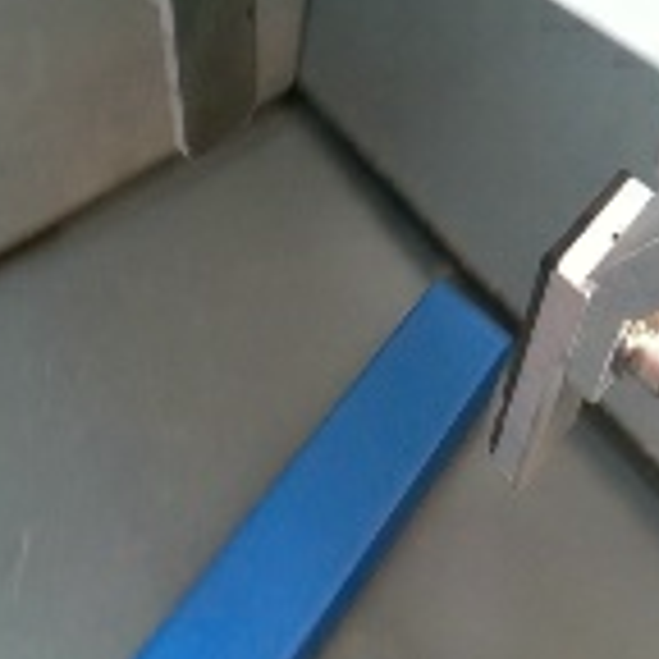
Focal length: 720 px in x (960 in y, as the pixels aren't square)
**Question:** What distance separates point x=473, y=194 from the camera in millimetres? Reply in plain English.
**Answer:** Roughly 280 millimeters.

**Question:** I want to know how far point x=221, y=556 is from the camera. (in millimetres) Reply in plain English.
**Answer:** Close to 196 millimeters.

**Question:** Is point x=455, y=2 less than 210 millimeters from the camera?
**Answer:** No.

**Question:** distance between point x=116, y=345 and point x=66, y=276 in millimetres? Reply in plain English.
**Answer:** About 34 millimeters, straight-line.

